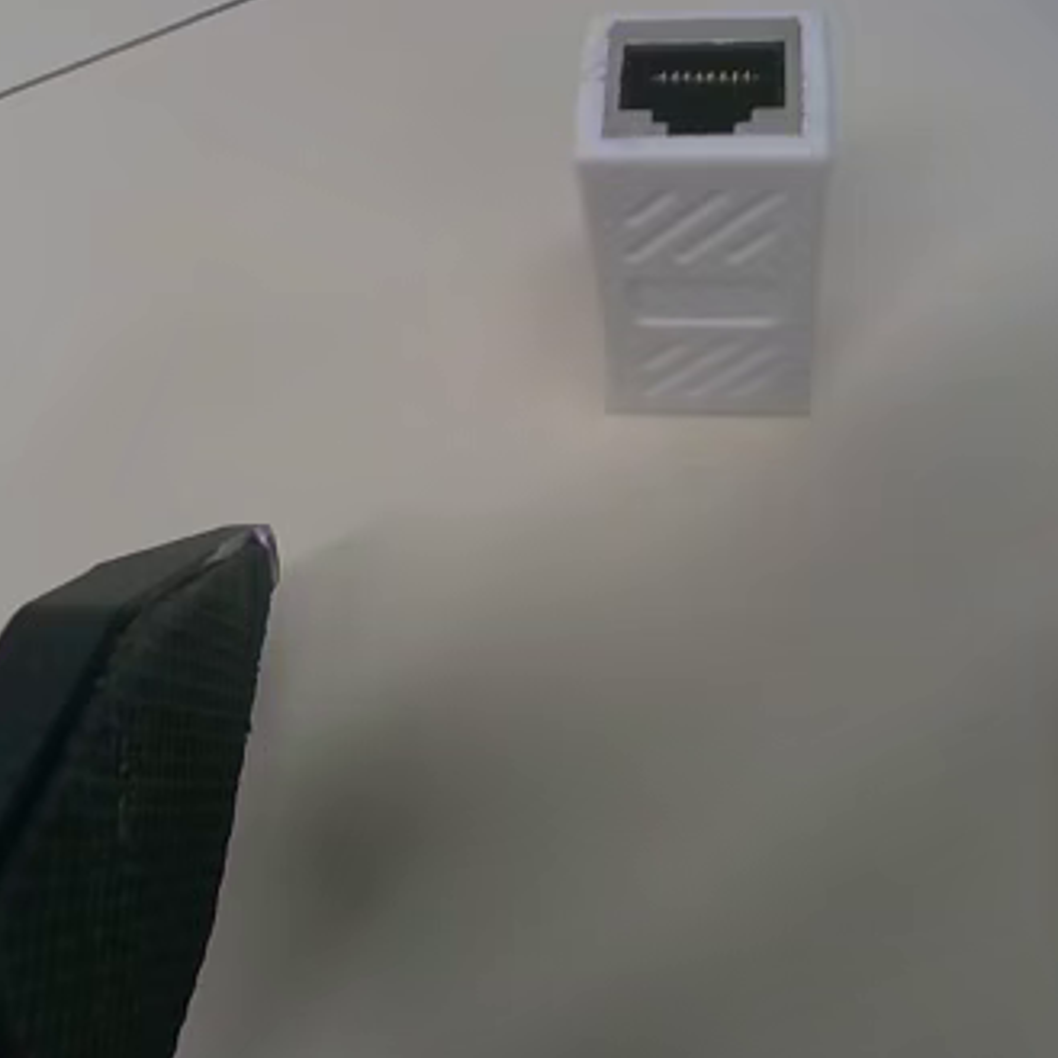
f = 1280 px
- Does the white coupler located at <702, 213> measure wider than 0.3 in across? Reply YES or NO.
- YES.
